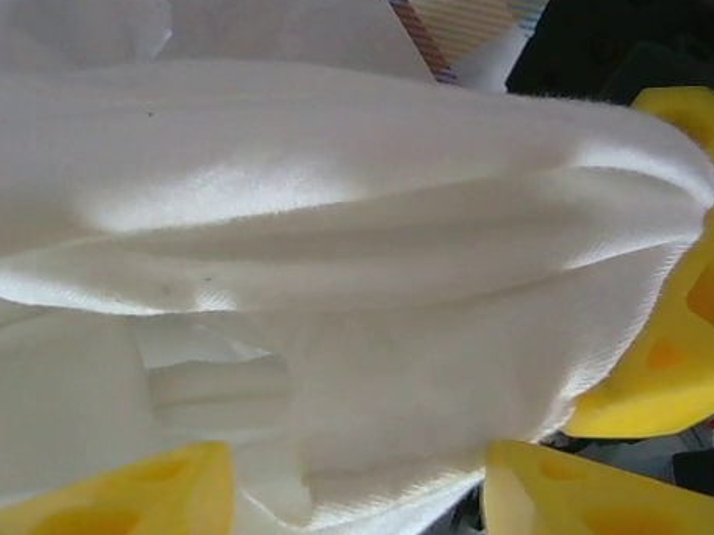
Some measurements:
(1) What distance separates the point at (310, 265) from the camera (mm)? Answer in JSON.
Solution: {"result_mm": 85}
(2) Let me know the depth of the point at (353, 0). I need it in mm. Answer in JSON.
Solution: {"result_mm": 545}
(3) Out of the point at (628, 394) and the point at (262, 143), which one is the farther away? Answer in JSON.
Solution: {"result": "point at (628, 394)"}
(4) Determine the distance from the point at (353, 0) to the point at (628, 394). I need it in mm. Answer in JSON.
Solution: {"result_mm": 519}
(5) Would you say the point at (36, 523) sits under 40 mm away from the camera? Answer in JSON.
Solution: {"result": false}
